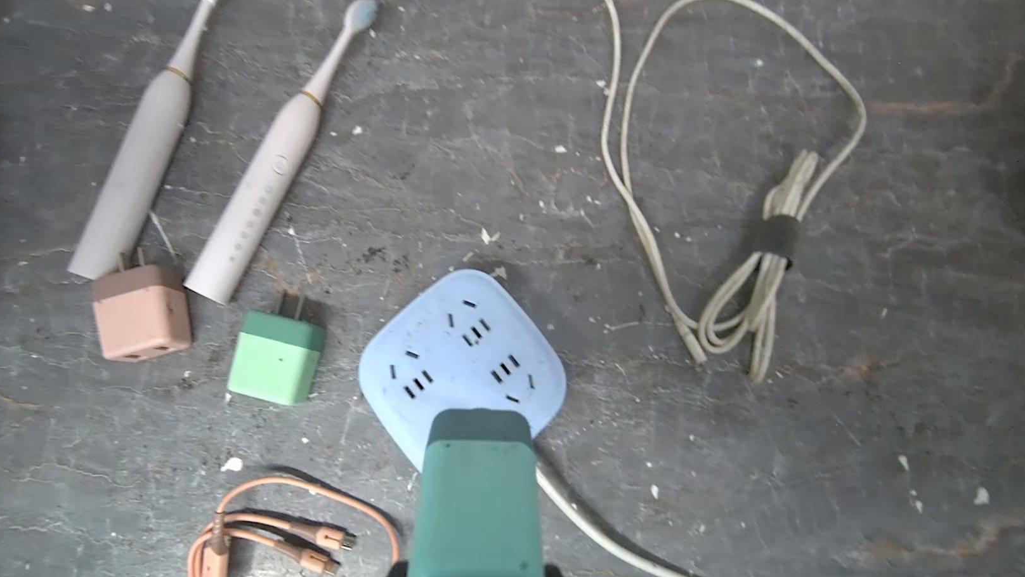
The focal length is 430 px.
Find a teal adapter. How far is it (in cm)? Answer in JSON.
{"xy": [477, 544], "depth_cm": 8.5}
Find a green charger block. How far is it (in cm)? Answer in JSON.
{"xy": [279, 348], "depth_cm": 23.9}
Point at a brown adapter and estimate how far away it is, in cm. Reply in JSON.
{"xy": [143, 325], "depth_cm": 24.2}
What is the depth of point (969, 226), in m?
0.275
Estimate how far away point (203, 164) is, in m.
0.283
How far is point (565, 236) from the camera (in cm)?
27.5
